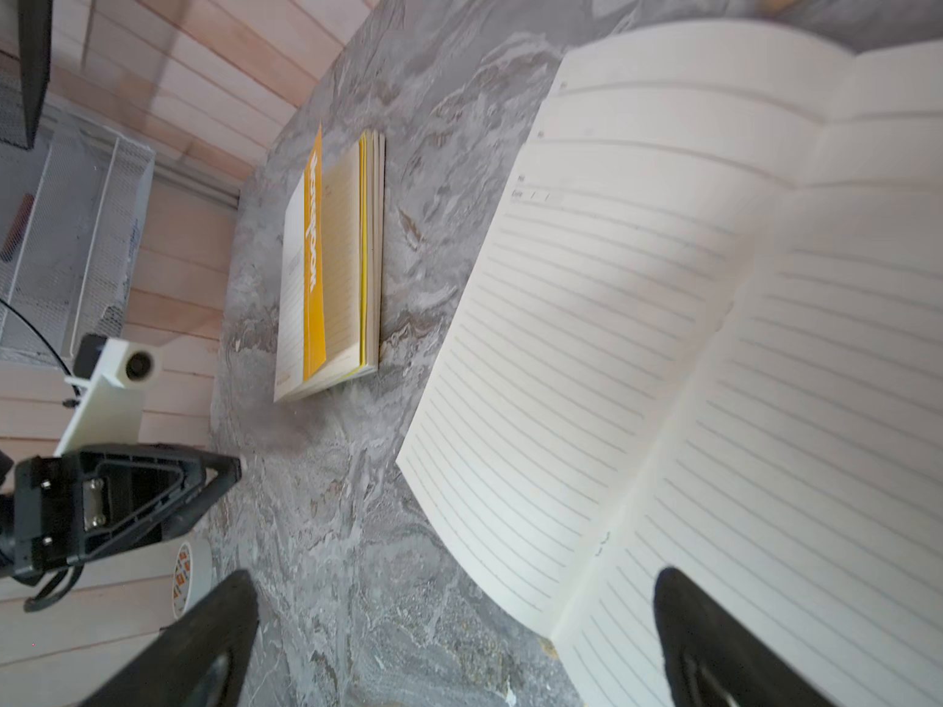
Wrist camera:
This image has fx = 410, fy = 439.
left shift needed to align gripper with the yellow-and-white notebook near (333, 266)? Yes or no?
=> Yes.
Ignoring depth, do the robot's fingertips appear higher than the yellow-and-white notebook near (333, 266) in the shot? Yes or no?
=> No.
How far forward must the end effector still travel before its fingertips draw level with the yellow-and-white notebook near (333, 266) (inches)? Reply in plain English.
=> For the fingertips to be even with the yellow-and-white notebook near (333, 266), the arm must advance 11.7 inches.
